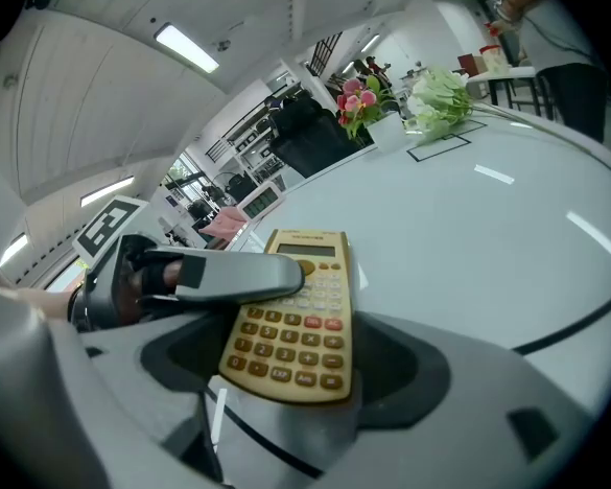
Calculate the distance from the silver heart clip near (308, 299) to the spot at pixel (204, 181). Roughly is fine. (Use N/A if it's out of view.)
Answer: N/A
